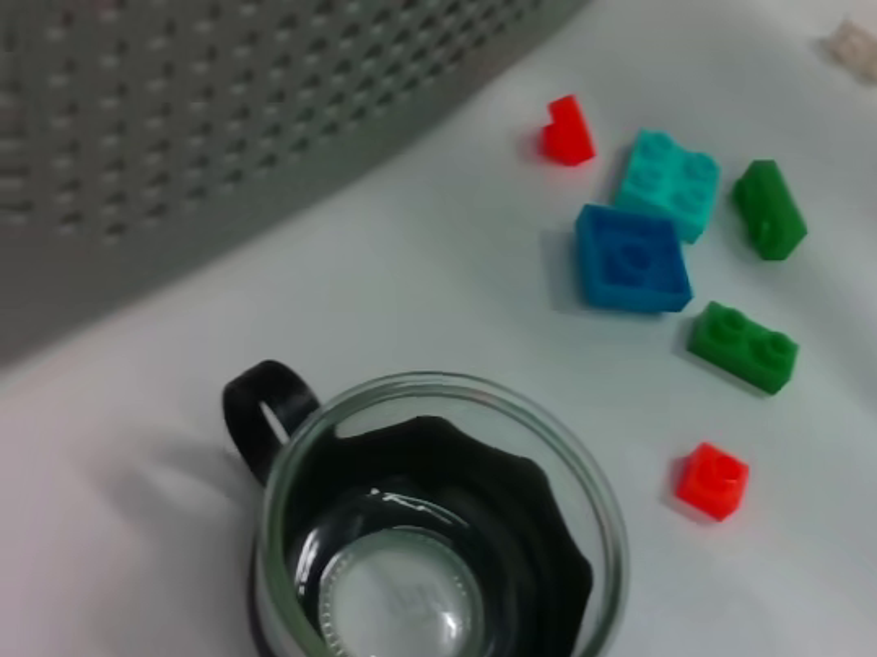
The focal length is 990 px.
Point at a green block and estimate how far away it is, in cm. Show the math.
Position in the image: (757, 353)
Endpoints: (695, 321), (793, 372)
Size in pixels = sqrt((793 - 695)^2 + (372 - 321)^2) = 110 px
True size: about 3.3 cm
Distance from the camera = focal length * true size / size in pixels = 990 * 3.3 / 110 = 29.7 cm
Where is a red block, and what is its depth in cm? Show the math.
Position in the image: (713, 480)
Endpoints: (686, 466), (741, 497)
Size in pixels = sqrt((741 - 686)^2 + (497 - 466)^2) = 63 px
True size: about 1.7 cm
Distance from the camera = focal length * true size / size in pixels = 990 * 1.7 / 63 = 26.7 cm
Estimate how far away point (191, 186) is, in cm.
22.3
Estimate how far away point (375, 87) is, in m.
0.253
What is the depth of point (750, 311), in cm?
32.5
